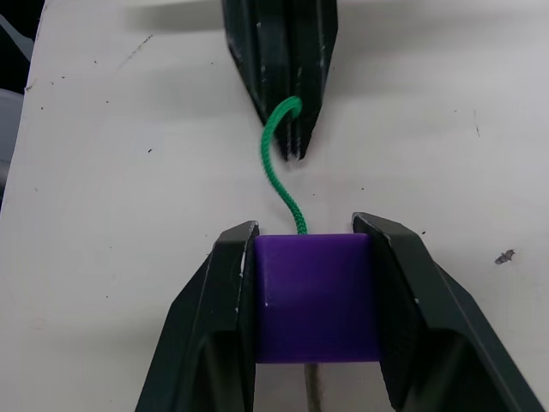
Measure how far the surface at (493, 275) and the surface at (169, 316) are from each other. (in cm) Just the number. 9.6
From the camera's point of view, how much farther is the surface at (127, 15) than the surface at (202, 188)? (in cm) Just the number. 2.7
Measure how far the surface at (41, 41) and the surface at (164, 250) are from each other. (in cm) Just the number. 10.4
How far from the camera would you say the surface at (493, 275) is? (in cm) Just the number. 10.3
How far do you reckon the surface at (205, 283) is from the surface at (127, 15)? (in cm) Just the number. 12.4
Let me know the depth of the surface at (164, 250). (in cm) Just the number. 10.4
